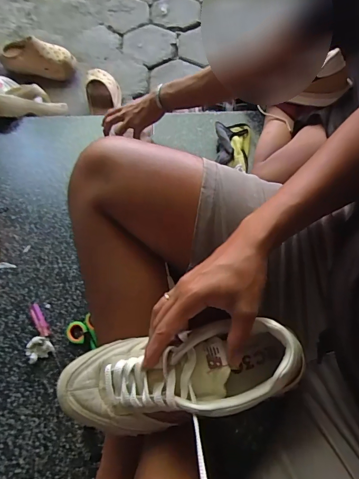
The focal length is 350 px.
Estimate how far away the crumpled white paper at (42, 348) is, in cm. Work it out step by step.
Opposite edges: (25, 354), (51, 342)
True size ≈ 4.6 cm
Apparent size = sqrt((51 - 25)^2 + (354 - 342)^2) = 29 px
Distance = focal length * true size / apparent size = 350 * 4.6 / 29 = 55.5 cm
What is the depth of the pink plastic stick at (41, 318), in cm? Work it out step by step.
Opposite edges: (31, 305), (47, 337)
True size ≈ 6.0 cm
Apparent size = sqrt((47 - 31)^2 + (337 - 305)^2) = 36 px
Distance = focal length * true size / apparent size = 350 * 6.0 / 36 = 58.3 cm
